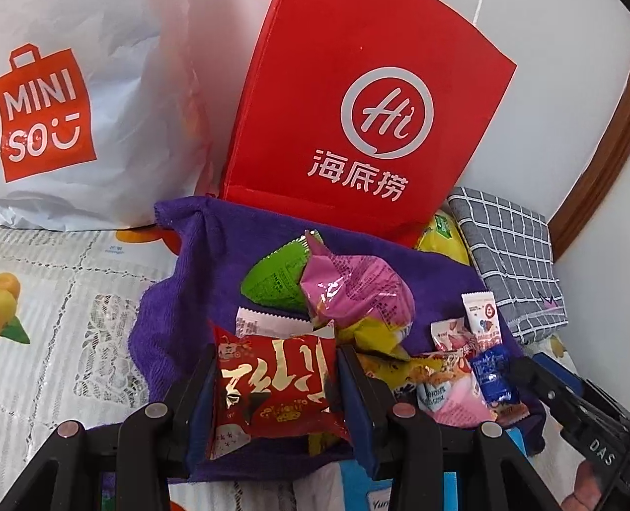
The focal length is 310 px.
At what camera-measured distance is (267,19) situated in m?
0.195

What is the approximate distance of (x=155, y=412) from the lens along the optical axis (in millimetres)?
66

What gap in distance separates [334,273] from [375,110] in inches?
5.66

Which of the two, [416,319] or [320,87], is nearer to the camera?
[320,87]

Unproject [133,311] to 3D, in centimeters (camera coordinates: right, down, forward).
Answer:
(-12.3, 3.7, 17.9)

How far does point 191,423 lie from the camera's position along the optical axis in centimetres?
6.7

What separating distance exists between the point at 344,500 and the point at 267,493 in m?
0.060

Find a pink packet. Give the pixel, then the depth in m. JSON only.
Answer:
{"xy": [354, 287], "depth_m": 0.181}

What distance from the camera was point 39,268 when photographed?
0.165 m

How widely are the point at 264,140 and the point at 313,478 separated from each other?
0.771 ft

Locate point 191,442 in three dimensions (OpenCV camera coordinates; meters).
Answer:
(-0.031, 0.049, 0.064)

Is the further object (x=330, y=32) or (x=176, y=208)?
(x=176, y=208)

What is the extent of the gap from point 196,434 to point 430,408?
15.5 cm

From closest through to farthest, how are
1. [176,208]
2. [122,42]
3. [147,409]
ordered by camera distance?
[147,409]
[122,42]
[176,208]

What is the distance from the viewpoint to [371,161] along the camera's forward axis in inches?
10.30

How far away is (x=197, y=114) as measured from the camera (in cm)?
22.7

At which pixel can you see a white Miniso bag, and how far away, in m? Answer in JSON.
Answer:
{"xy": [51, 94], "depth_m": 0.124}

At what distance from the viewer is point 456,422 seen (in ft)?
0.565

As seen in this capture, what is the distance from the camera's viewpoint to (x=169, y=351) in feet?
0.450

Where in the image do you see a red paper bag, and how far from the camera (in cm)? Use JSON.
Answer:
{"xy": [364, 104], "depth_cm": 22.3}

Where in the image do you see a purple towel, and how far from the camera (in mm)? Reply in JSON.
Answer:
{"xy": [185, 287], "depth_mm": 176}

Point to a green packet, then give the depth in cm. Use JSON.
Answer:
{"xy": [275, 278], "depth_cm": 20.8}
